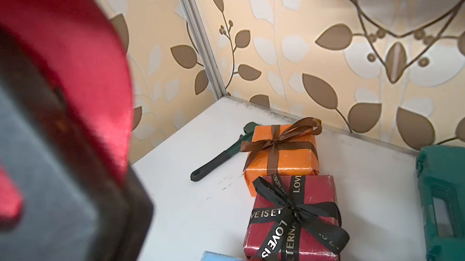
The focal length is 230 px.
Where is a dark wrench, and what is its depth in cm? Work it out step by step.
Position in the image: (222, 155)
Edges: (194, 181), (257, 125)
Apparent span = sqrt((257 - 194)^2 + (181 - 125)^2) = 84 px
Actual span ≈ 22.6 cm
Distance = focal length * actual span / apparent span = 230 * 22.6 / 84 = 61.9 cm
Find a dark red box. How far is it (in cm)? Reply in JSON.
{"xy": [297, 216], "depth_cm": 35.1}
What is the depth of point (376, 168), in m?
0.481
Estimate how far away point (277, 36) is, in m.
0.568
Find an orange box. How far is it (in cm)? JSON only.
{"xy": [282, 155], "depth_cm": 46.1}
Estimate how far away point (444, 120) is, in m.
0.438
